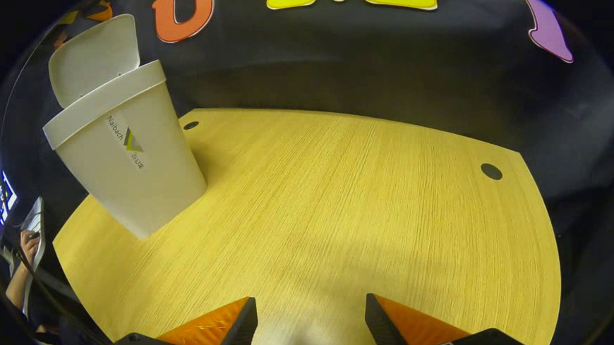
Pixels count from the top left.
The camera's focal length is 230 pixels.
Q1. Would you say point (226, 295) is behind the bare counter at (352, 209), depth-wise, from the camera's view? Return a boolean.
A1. False

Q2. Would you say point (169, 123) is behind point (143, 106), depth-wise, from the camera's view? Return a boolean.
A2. True

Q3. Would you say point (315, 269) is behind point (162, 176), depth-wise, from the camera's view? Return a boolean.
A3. False

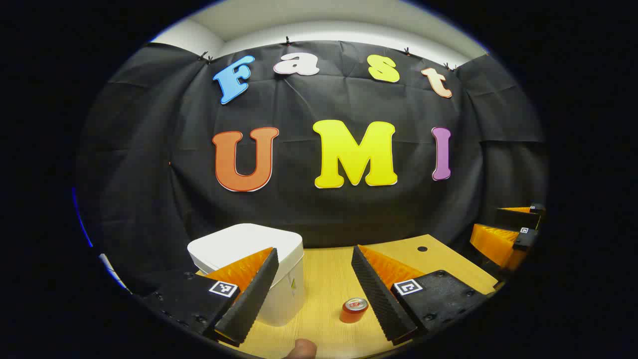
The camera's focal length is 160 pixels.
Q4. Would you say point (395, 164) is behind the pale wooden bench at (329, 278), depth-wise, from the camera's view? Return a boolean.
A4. True

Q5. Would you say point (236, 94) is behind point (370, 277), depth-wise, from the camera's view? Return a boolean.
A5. True

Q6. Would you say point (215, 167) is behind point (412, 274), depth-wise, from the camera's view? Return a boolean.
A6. True

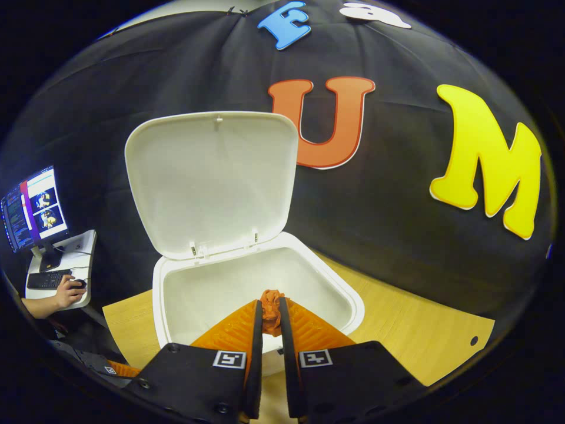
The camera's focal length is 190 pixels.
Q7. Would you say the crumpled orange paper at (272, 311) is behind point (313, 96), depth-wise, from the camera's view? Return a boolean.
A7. False

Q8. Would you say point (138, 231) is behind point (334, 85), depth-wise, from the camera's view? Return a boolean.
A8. True

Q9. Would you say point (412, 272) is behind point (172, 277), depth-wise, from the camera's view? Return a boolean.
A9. True

